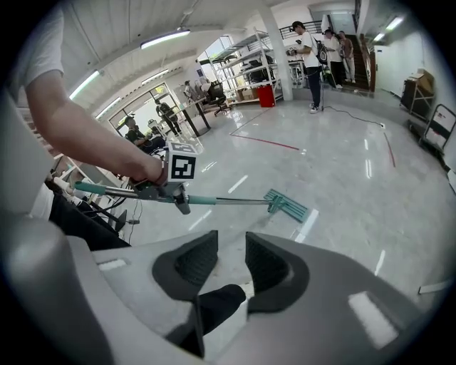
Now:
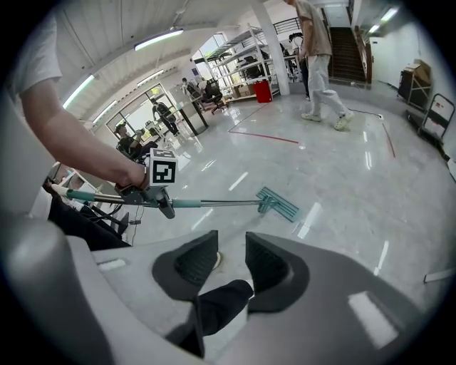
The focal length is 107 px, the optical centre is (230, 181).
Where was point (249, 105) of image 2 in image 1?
[252, 109]
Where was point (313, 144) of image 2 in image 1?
[313, 151]
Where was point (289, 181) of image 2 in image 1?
[288, 187]
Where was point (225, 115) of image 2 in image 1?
[228, 117]
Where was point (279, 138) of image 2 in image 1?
[280, 144]
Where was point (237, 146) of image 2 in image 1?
[238, 149]
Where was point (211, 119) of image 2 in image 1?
[214, 121]
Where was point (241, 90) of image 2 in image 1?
[244, 93]
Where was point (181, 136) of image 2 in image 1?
[183, 136]
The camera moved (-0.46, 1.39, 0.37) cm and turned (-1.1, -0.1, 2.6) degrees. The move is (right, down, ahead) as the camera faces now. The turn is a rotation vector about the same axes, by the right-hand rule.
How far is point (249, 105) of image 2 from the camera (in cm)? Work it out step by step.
Match in image 1: (252, 109)
Lens distortion: too large to triangulate
Depth by eye ≈ 227.4 cm
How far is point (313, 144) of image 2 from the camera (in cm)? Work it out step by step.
Match in image 1: (313, 151)
Lens distortion: too large to triangulate
Depth by eye ≈ 89.8 cm
